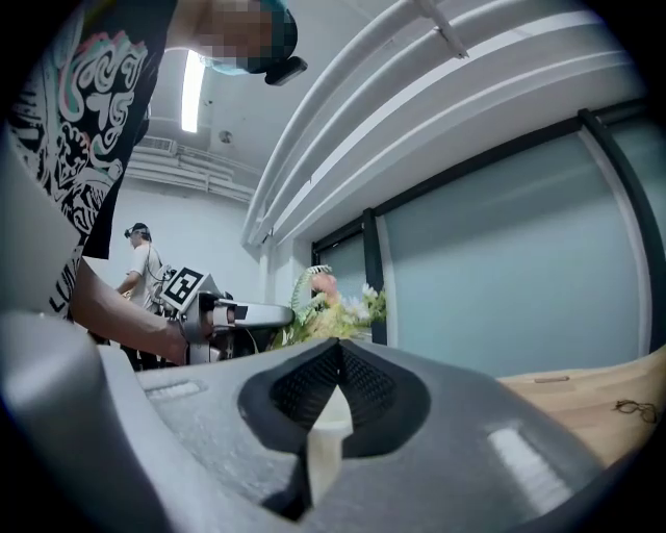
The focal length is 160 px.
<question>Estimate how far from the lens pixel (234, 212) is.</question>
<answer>Roughly 2.51 m</answer>
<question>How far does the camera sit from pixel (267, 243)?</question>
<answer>Roughly 2.41 m</answer>
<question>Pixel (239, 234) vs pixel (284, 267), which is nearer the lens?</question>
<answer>Pixel (284, 267)</answer>
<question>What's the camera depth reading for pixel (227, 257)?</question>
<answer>Roughly 2.34 m</answer>
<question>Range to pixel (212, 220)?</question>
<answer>Roughly 2.25 m</answer>
